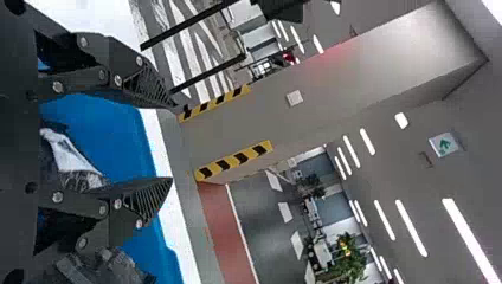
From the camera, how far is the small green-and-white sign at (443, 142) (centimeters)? I'd say 282.7 cm.
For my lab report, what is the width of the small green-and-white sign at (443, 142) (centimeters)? Approximately 25.0 cm.
